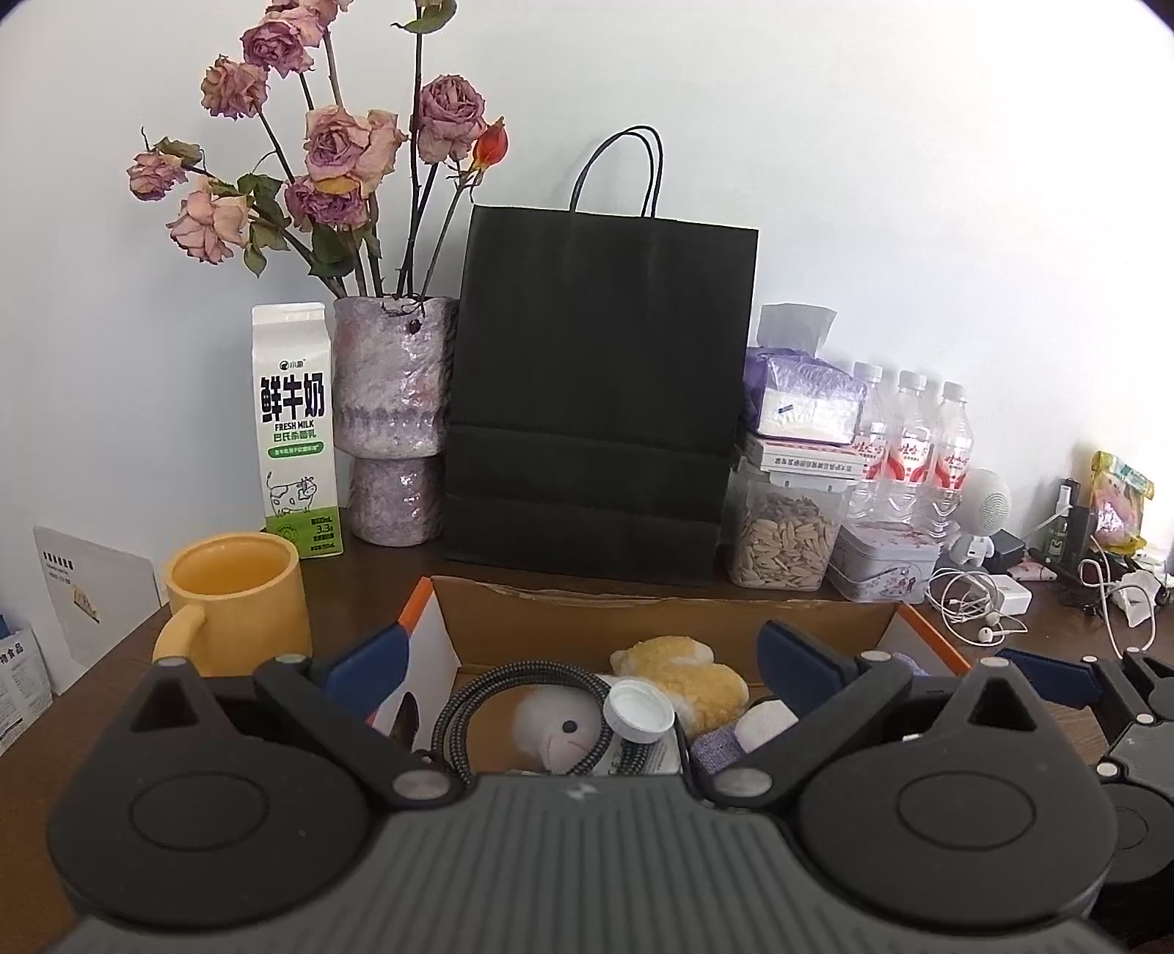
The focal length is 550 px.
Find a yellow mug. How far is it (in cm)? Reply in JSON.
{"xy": [226, 634], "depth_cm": 26.4}
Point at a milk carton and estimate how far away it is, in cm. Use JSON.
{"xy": [291, 343], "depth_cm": 41.2}
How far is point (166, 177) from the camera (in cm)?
35.0
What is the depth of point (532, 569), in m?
0.517
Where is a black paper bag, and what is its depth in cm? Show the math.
Location: (601, 332)
Opposite edges: (456, 335), (742, 363)
Size in the image = sqrt((742 - 456)^2 + (363 - 335)^2) = 287 px
True size: about 24.9 cm
Depth = focal length * true size / size in the image = 550 * 24.9 / 287 = 47.7 cm
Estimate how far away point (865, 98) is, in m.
0.454
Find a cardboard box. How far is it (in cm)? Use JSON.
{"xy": [458, 627], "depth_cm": 33.8}
